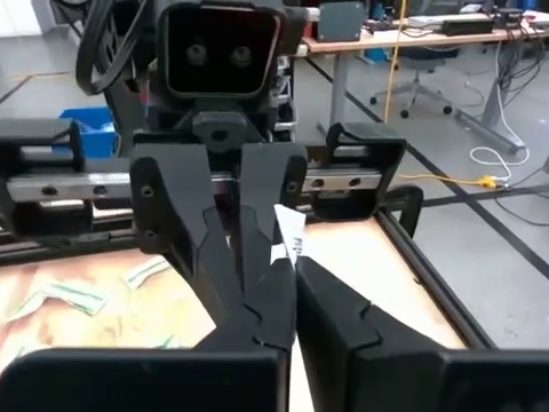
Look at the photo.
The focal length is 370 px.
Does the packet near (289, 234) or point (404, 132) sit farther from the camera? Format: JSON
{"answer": "point (404, 132)"}
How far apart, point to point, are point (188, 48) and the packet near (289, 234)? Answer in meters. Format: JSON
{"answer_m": 0.09}
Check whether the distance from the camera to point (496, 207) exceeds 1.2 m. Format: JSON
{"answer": true}
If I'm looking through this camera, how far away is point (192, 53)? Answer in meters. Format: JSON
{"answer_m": 0.15}
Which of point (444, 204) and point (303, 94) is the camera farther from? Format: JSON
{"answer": "point (303, 94)"}
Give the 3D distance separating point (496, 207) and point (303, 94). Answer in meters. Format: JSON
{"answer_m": 2.14}
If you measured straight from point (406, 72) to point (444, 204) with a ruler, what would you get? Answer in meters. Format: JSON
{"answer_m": 2.27}
